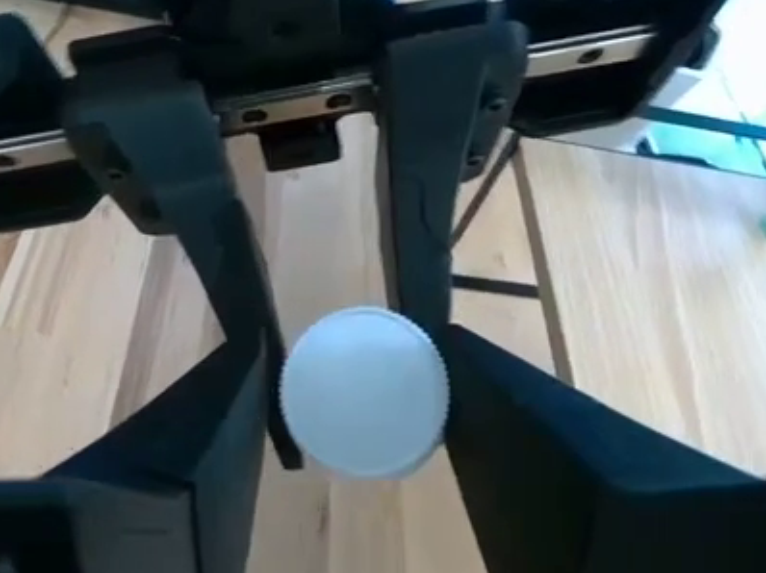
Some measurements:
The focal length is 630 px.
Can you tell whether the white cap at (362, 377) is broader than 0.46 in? Yes.
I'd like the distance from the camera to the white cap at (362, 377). The range from the camera to the white cap at (362, 377) is 9.7 cm.
